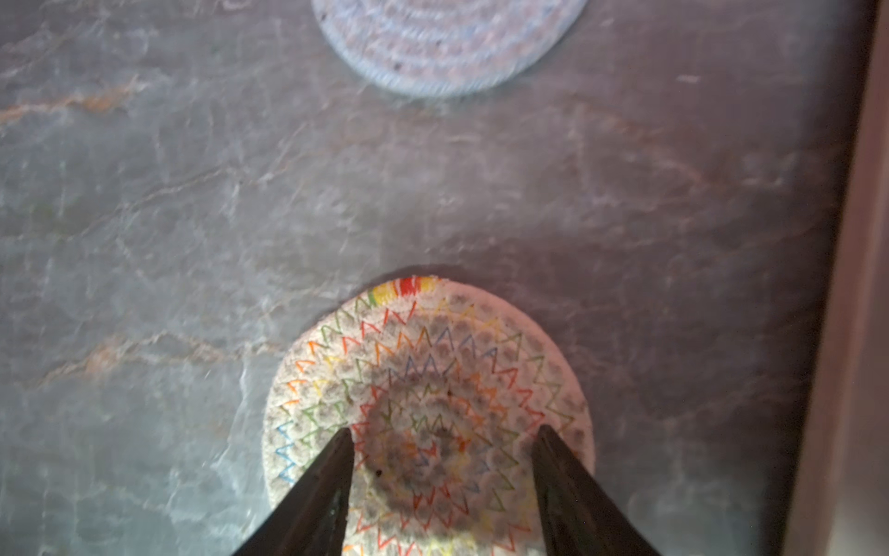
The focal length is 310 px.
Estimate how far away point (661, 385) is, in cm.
9.8
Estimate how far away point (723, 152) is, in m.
0.100
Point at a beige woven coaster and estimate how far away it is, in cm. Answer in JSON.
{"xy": [428, 365], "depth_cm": 9.9}
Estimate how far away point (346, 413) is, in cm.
10.2
